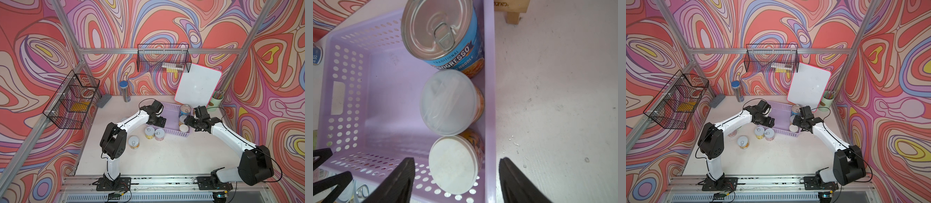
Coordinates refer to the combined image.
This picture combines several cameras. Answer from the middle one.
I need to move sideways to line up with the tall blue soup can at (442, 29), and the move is 2 cm left.
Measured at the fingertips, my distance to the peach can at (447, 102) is 7 cm.
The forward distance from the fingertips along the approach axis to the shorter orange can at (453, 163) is 3 cm.
